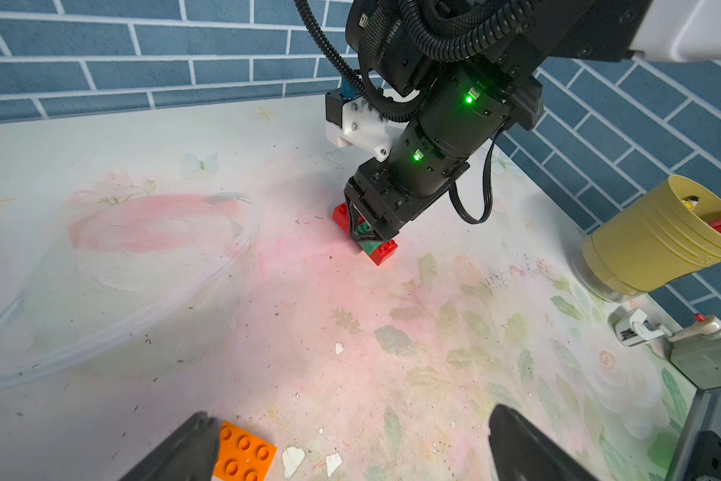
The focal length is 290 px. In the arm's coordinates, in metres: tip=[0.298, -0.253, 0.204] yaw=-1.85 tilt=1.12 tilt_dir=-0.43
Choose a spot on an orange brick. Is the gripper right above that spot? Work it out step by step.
Orange brick: at (244, 457)
Spot straight below the gripper: (287, 451)
Offset right in the picture ≈ -0.034 m
Offset up in the picture ≈ -0.006 m
Picture right, in the arm's axes = (cos(yaw), sin(yaw)) = (cos(-1.85), sin(-1.85)) = (-0.276, -0.961)
Picture up, in the arm's axes = (-sin(yaw), cos(yaw)) = (0.961, -0.276)
Move = offset right × picture right + offset up × picture up = -0.034 × (-0.276, -0.961) + (-0.006) × (0.961, -0.276) = (0.004, 0.034) m
Target = tip + move = (0.298, -0.253) + (0.004, 0.034) = (0.302, -0.219) m
Distance to move = √(0.004² + 0.034²) = 0.034 m
Lined up (within 0.02 m)? 0.034 ≥ 0.02, so no
